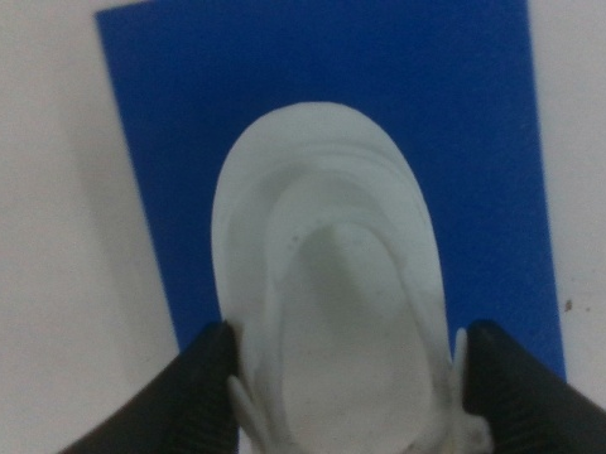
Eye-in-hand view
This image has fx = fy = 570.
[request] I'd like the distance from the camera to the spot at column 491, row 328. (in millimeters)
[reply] Roughly 112 millimeters
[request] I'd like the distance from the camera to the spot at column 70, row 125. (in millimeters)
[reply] Roughly 145 millimeters
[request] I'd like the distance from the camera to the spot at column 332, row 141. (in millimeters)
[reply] Roughly 134 millimeters
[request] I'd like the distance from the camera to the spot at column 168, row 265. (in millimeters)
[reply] Roughly 150 millimeters
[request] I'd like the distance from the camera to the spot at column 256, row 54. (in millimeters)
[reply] Roughly 135 millimeters
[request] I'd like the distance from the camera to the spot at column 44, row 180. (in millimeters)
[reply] Roughly 150 millimeters
